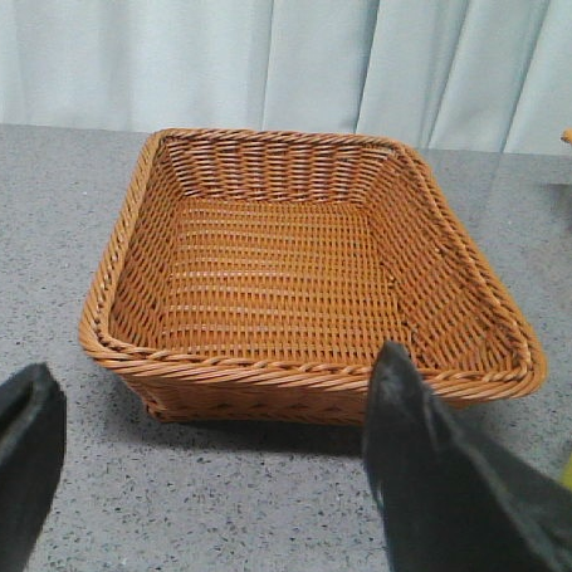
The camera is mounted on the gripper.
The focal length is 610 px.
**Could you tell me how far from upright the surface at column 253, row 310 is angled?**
~89 deg

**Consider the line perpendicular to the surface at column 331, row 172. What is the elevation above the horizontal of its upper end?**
~14 deg

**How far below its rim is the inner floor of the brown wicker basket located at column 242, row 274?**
~5.8 cm

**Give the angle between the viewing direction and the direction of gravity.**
~57 deg

